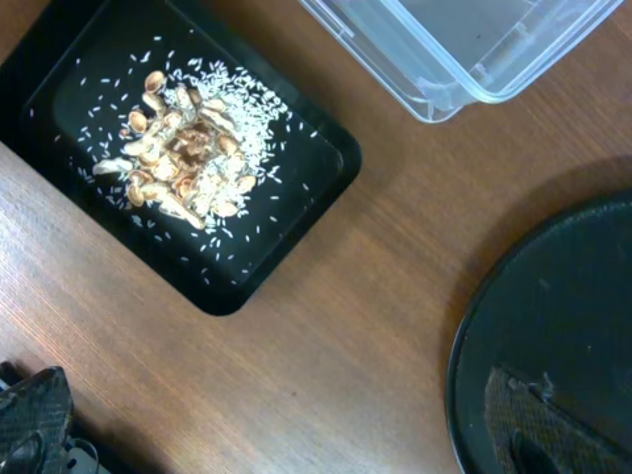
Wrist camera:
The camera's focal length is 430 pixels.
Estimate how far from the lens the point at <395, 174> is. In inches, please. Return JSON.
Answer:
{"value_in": 15.2}
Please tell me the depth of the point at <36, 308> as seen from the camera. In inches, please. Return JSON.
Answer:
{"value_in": 14.8}
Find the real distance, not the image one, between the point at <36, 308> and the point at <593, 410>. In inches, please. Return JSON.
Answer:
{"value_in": 20.8}
